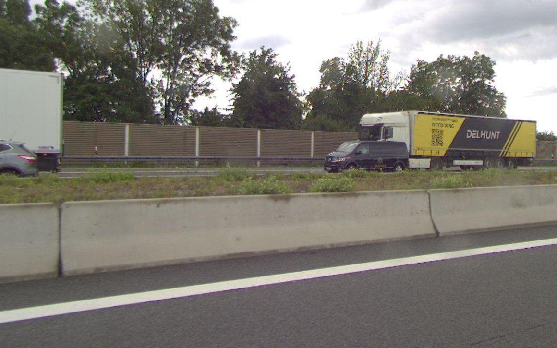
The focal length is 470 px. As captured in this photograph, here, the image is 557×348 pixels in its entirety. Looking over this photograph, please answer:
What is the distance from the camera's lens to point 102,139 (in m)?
31.6

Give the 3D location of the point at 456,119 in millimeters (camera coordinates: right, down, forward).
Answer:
(12807, -3791, 33566)

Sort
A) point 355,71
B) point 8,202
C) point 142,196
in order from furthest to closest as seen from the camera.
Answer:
point 355,71 → point 142,196 → point 8,202

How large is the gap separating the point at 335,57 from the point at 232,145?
60.7ft

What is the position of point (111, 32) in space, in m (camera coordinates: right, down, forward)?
(-12.56, -10.23, 35.36)

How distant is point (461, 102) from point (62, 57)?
4165 centimetres

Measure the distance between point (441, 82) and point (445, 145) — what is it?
25.8m

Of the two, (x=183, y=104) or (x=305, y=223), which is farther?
(x=183, y=104)

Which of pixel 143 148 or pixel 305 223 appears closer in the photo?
pixel 305 223

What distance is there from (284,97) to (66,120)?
89.5 ft

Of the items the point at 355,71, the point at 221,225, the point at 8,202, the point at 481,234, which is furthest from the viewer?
the point at 355,71

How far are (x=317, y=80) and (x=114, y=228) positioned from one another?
47.4 meters

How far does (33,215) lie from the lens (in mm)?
5464

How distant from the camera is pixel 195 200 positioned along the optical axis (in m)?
6.41

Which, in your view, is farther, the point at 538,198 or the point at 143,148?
the point at 143,148

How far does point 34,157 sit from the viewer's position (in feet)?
47.0

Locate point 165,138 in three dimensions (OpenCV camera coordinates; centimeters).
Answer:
(-798, -246, 3367)

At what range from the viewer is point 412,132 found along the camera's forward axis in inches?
1248

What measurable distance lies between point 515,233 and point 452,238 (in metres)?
1.49

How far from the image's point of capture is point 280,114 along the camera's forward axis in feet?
139

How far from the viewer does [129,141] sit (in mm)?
32535

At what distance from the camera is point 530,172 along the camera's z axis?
13820 mm

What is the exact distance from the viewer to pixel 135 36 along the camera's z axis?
35.5 m
